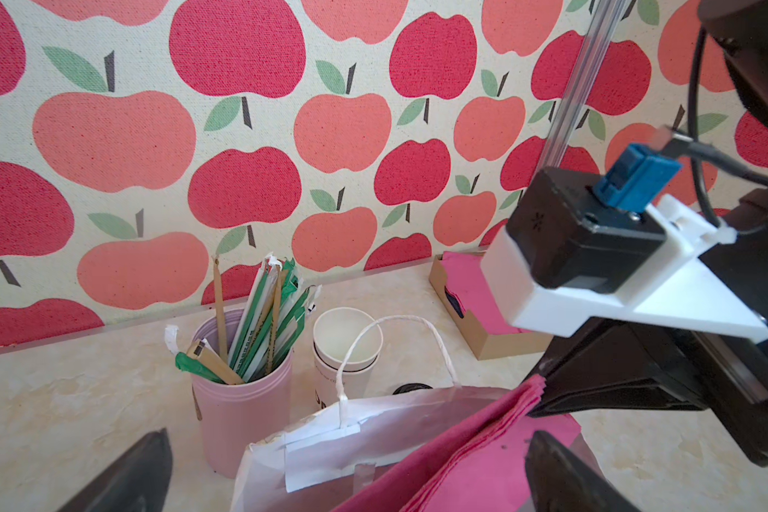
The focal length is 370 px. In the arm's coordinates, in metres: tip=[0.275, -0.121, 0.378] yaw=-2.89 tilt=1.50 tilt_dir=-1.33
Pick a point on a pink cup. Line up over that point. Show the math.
Pink cup: pixel (243, 412)
Spot straight below the gripper: below the image
Error right in the image: about -0.079 m
Error up in the image: about 0.181 m
Image right, in the arm's axes = (cos(yaw), sin(yaw)) = (cos(-2.89), sin(-2.89)) = (-0.969, -0.249)
Image up, in the arm's axes = (-sin(yaw), cos(yaw)) = (0.249, -0.969)
Move = error right * image right + error up * image up = -0.079 * (-0.969, -0.249) + 0.181 * (0.249, -0.969) = (0.122, -0.156) m
Target = tip + move = (0.275, -0.121) + (0.122, -0.156) = (0.397, -0.277) m
Distance to move = sqrt(0.122^2 + (-0.156)^2) = 0.198 m
Lined up to begin with (within 0.02 m)? 0.198 >= 0.02, so no
